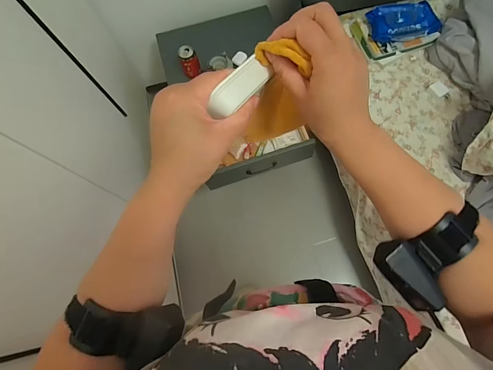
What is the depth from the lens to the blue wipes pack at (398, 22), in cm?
115.1
